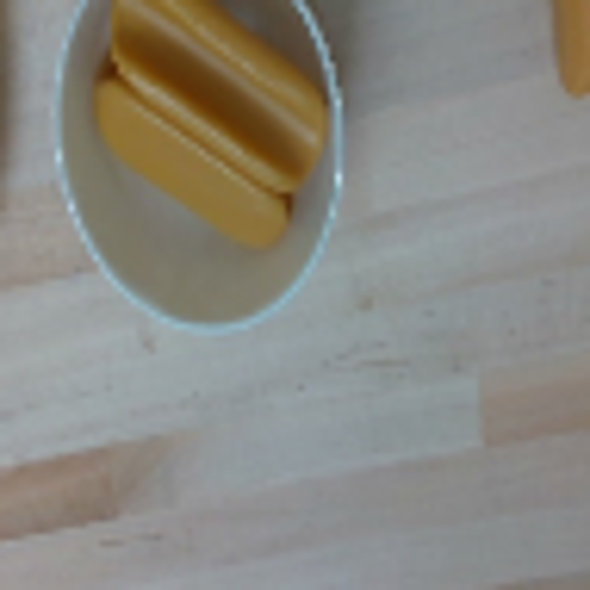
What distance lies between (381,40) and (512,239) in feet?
0.31

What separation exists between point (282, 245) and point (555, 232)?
13.1 cm

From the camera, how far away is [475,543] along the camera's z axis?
0.42 meters

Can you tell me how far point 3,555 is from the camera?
0.43 metres

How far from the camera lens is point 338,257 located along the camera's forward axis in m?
0.36

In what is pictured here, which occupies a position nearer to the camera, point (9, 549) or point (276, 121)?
point (276, 121)

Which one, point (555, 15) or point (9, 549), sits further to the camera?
point (9, 549)

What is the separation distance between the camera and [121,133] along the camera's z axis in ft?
1.03

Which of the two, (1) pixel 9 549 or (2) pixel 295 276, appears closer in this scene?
(2) pixel 295 276

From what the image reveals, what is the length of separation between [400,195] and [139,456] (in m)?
0.17

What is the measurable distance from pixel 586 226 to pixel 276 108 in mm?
152

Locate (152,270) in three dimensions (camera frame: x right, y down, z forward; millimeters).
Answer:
(-60, -8, 327)

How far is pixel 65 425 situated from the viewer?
39.9 centimetres

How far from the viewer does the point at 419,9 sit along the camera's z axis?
12.53 inches

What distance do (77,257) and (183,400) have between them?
0.07 meters

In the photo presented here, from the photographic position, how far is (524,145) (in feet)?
1.11

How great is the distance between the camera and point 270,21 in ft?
1.05

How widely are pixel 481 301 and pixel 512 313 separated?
0.02m

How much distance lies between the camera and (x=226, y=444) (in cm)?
40.2

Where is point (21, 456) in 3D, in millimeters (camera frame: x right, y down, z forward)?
(-142, 63, 407)

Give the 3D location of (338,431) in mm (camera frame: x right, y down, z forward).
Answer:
(23, 53, 398)
